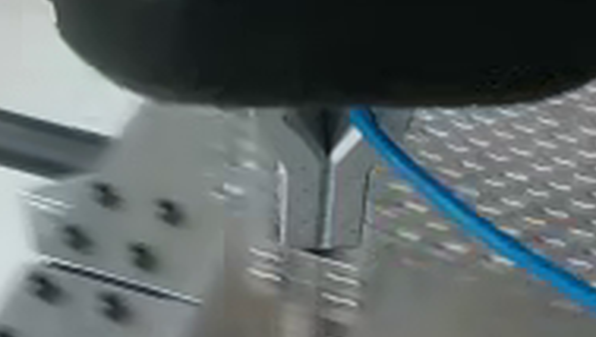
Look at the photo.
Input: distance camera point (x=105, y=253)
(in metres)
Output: 0.393 m
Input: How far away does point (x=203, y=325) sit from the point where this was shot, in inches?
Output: 14.3 in
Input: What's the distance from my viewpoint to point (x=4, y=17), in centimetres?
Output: 177.9 cm
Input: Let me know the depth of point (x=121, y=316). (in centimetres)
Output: 36.8 cm
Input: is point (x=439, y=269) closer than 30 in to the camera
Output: yep
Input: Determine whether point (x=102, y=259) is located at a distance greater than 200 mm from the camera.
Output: yep
